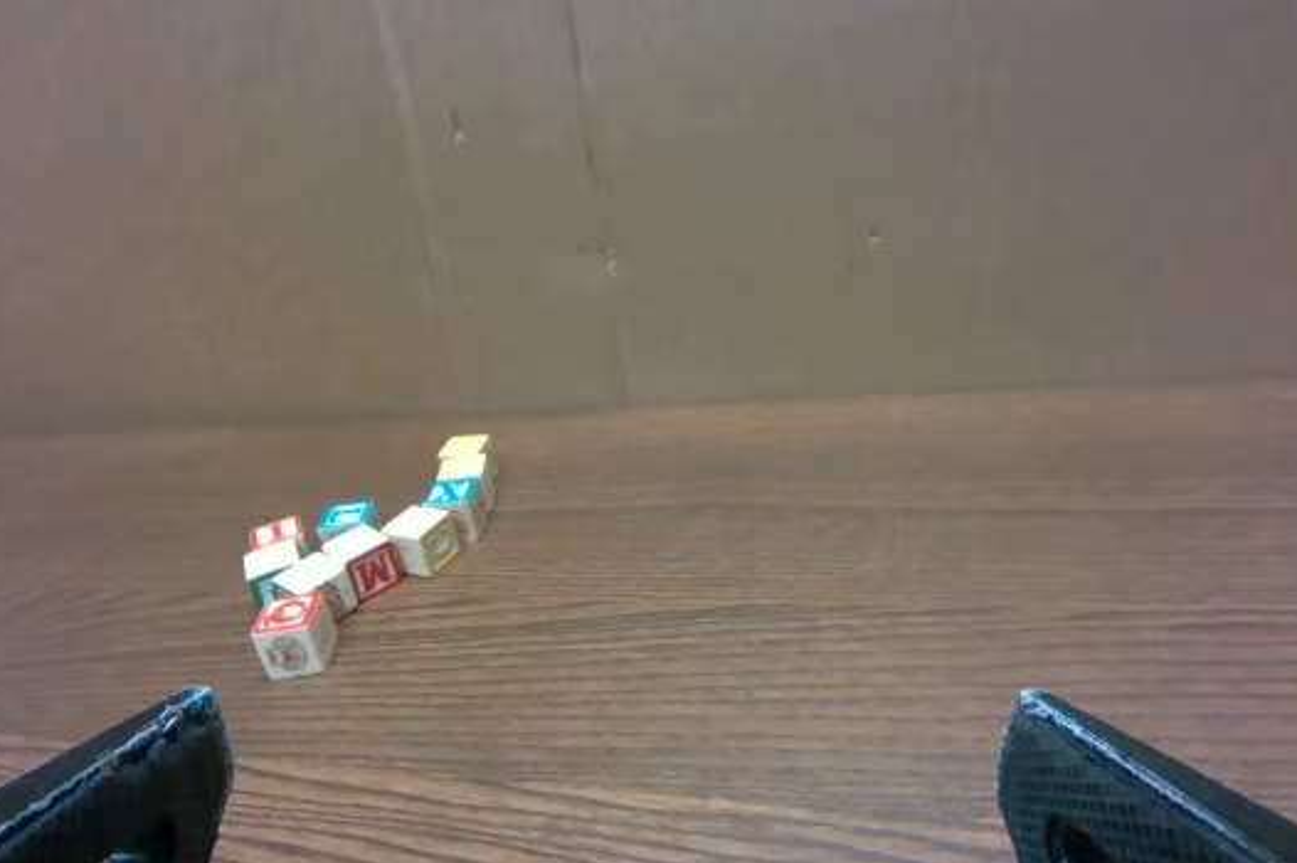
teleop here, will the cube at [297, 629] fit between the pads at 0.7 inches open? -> No.
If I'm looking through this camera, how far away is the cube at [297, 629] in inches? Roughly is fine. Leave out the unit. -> 16
